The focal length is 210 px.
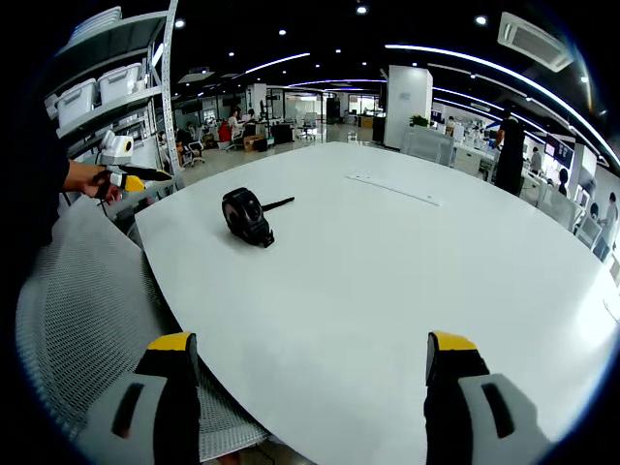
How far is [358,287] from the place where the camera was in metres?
0.264

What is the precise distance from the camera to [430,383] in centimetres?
6.6

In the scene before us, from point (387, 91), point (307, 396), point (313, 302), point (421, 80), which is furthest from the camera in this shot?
point (387, 91)

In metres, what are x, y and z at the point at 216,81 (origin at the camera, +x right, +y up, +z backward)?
(-2.950, 4.833, -4.343)

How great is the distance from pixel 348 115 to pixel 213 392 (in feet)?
21.474

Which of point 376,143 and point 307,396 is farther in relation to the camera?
point 376,143

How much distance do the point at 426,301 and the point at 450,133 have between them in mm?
5858

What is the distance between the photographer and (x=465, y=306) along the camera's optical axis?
220 millimetres

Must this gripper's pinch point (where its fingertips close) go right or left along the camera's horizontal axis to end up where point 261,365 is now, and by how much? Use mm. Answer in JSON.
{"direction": "left", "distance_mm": 57}

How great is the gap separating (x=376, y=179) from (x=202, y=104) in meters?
6.814

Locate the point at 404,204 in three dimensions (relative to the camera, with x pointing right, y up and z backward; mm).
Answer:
(225, 86, -464)

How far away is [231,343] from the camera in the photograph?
196 mm

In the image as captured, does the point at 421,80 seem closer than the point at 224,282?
No

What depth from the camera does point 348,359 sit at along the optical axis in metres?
0.183

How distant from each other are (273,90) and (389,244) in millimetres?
6775

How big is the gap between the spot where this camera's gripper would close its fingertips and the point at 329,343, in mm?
91

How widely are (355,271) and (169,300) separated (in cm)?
27.9

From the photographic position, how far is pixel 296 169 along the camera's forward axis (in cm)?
68.8

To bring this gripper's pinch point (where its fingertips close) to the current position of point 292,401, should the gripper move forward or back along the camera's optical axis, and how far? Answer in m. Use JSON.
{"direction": "forward", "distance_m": 0.022}

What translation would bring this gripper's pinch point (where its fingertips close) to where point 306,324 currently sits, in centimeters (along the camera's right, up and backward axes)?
(-1.1, -3.5, -9.6)

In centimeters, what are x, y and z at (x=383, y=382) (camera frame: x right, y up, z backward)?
(7.0, -14.1, -15.9)

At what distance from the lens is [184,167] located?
3616mm

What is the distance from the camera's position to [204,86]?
4.400 m

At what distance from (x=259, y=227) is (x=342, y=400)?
273 mm

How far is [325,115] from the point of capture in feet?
17.159

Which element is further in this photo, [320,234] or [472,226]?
[472,226]

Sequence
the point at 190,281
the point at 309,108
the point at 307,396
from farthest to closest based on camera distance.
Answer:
the point at 309,108, the point at 190,281, the point at 307,396
